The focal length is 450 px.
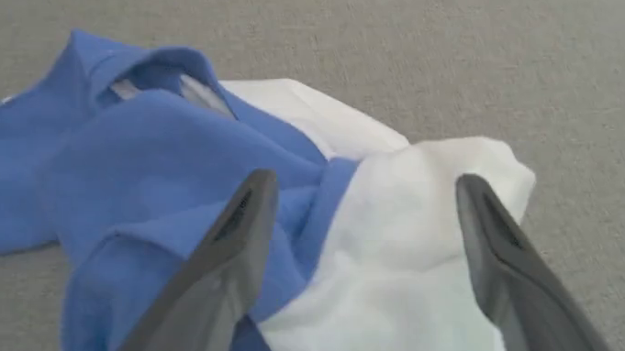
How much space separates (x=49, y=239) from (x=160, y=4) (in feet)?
0.558

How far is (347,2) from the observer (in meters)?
0.293

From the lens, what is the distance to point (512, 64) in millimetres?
260

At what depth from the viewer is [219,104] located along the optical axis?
0.611 ft

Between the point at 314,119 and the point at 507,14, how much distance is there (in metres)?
0.179

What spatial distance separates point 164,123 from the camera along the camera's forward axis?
0.156 meters

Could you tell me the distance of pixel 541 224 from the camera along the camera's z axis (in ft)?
0.664

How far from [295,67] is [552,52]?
16.1cm

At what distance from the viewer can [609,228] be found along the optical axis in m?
0.203

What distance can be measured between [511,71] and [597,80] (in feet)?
0.178

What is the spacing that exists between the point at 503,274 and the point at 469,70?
0.666ft

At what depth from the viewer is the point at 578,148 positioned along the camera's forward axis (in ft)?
0.742

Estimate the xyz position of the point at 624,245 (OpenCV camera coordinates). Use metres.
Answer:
(0.144, 0.033, 0.199)

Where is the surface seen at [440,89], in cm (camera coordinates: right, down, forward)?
(7.2, -4.8, 24.6)

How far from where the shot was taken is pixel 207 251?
85 mm

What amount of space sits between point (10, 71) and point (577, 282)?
12.33 inches

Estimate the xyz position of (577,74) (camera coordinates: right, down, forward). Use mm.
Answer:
(161, -61, 257)

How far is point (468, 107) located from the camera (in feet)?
0.787
